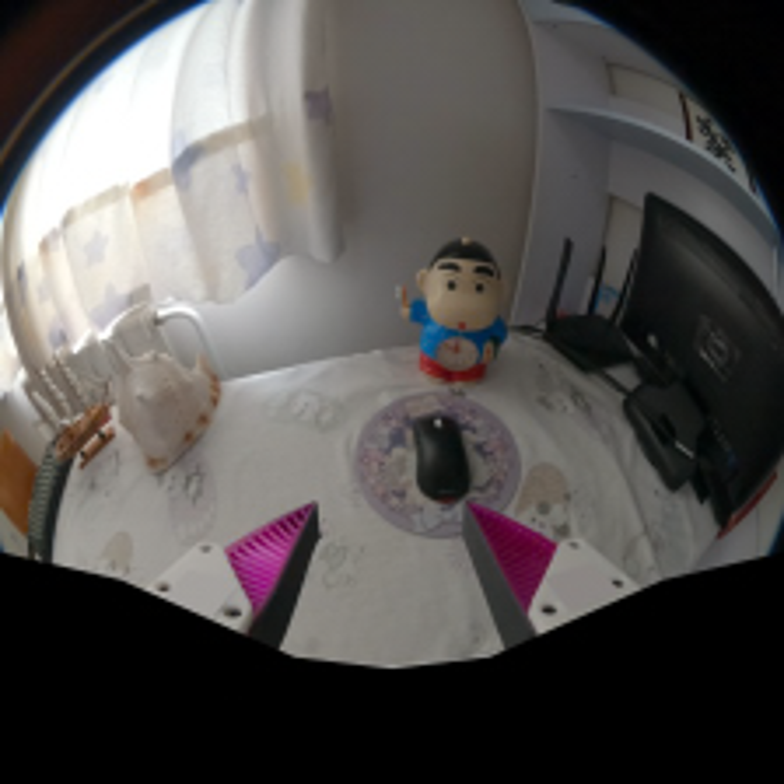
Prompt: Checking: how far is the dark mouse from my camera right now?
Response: 362 millimetres

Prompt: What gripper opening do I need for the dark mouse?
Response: 57 millimetres

